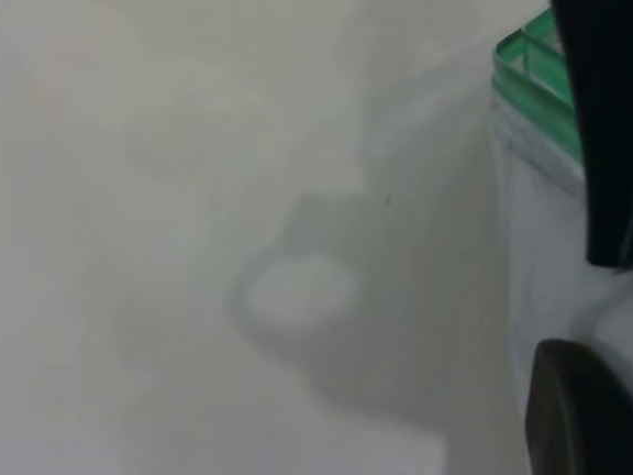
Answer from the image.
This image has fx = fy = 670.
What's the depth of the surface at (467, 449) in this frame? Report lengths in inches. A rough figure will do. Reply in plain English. Somewhere near 10 inches.
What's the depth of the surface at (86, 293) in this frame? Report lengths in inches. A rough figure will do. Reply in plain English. Somewhere near 11 inches.
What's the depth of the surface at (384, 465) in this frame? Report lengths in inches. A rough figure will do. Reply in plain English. Somewhere near 10 inches.
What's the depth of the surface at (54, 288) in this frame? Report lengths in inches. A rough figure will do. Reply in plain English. Somewhere near 12 inches.
